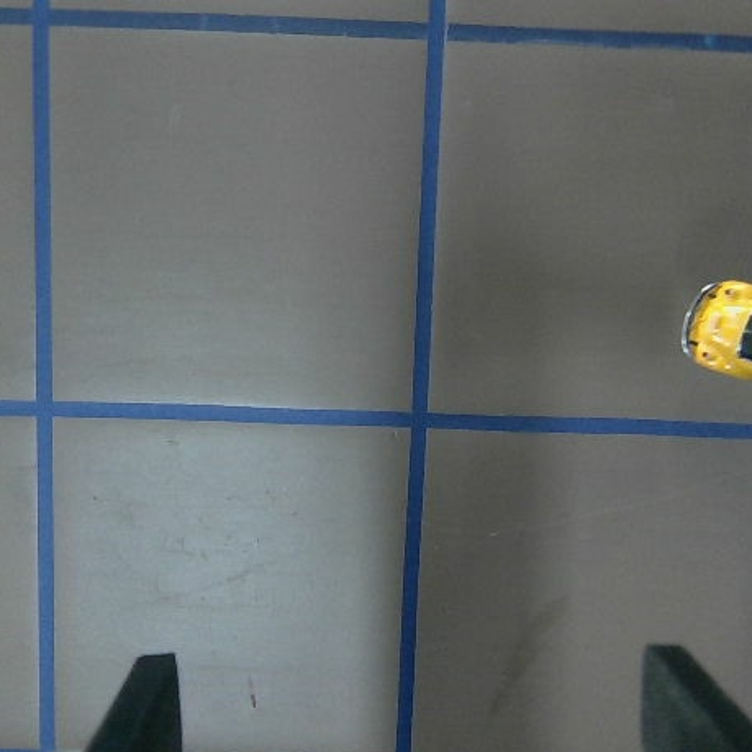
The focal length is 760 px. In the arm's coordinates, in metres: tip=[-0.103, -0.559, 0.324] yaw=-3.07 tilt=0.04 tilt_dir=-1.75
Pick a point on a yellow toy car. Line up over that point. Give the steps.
Yellow toy car: pixel (744, 331)
Where the gripper would land: (364, 448)
Gap right in the image ≈ 0.183 m
Gap up in the image ≈ 0.070 m
Image right, in the arm's axes = (cos(yaw), sin(yaw)) = (cos(-3.07), sin(-3.07)) = (-0.997, -0.072)
Image up, in the arm's axes = (-sin(yaw), cos(yaw)) = (0.072, -0.997)
Move = gap right × image right + gap up × image up = 0.183 × (-0.997, -0.072) + 0.070 × (0.072, -0.997) = (-0.177, -0.083) m
Target = tip + move = (-0.103, -0.559) + (-0.177, -0.083) = (-0.280, -0.642) m
Length of the move = √((-0.177)² + (-0.083)²) = 0.195 m
Already lined up (within 0.02 m)? 0.195 ≥ 0.02, so no
